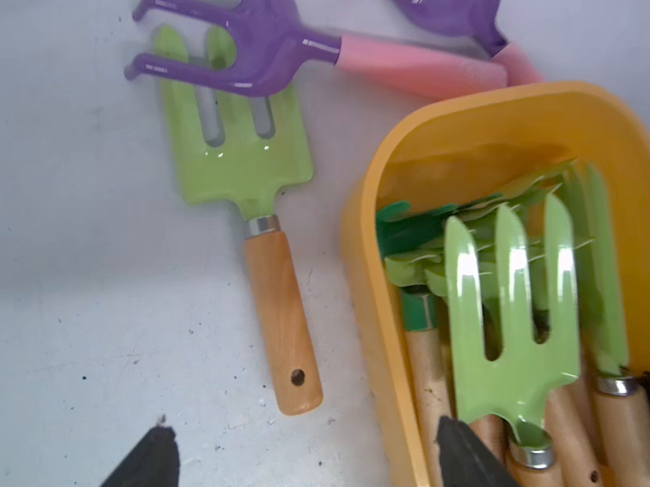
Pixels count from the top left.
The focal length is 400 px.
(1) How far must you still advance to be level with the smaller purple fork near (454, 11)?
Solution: ~207mm
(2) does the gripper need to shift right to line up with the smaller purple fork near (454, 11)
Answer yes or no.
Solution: yes
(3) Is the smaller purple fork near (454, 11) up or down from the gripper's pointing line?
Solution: up
